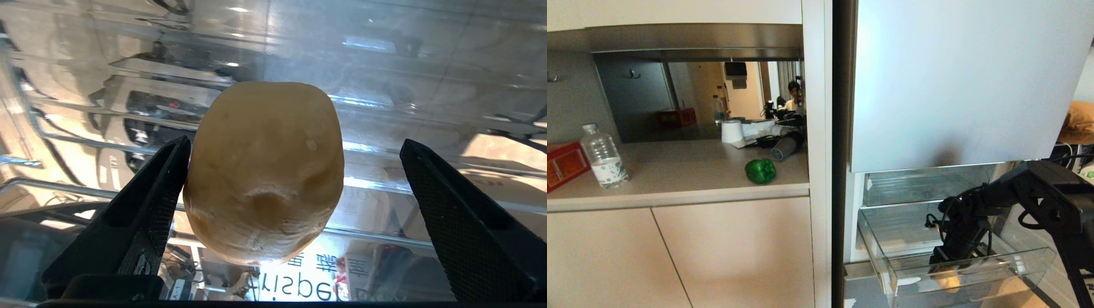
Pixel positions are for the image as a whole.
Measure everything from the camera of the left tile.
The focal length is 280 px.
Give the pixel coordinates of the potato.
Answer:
[265,170]

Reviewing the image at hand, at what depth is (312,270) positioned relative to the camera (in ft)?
0.52

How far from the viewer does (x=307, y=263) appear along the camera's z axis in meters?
0.16
